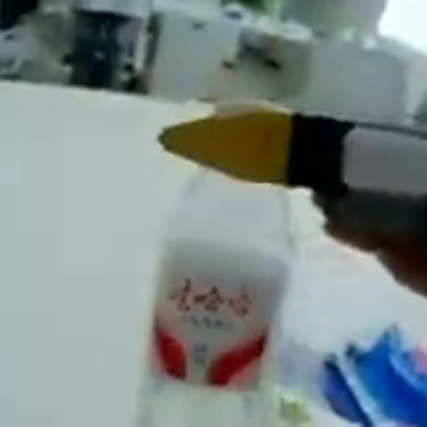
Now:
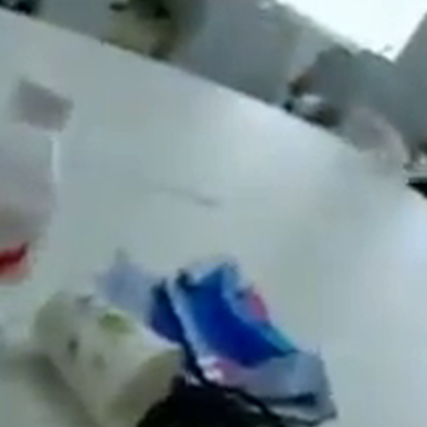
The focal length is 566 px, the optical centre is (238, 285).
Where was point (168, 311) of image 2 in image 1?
[341, 385]
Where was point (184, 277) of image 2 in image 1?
[352, 348]
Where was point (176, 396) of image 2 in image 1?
out of view
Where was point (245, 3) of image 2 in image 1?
[350, 45]
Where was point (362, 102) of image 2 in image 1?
out of view
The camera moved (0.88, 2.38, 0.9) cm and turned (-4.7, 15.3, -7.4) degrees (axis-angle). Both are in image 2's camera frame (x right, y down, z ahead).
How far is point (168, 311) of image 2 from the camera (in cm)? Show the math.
Same point in image 1: (341, 385)
Lens distortion: small
With the camera's turn undone = (341, 385) rotated by (4.7, -15.3, 7.4) degrees = (178, 339)
Disparity in y = 339 - 311 = 28 px
Pixels from centre = 339 - 285 = 54 px
Depth = (focal length * move down - pixels from centre * move ahead) / disparity = (566 * 2.38 - 54 * 0.9) / 28 = (1347.08 - 48.6) / 28 = 1298.48 / 28 = 46.4 cm
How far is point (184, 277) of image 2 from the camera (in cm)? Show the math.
Same point in image 1: (352, 348)
Lens distortion: small
With the camera's turn undone = (352, 348) rotated by (4.7, -15.3, 7.4) degrees = (194, 305)
Disparity in y = 305 - 277 = 28 px
Pixels from centre = 305 - 285 = 20 px
Depth = (focal length * move down - pixels from centre * move ahead) / disparity = (566 * 2.38 - 20 * 0.9) / 28 = (1347.08 - 18) / 28 = 1329.08 / 28 = 47.5 cm
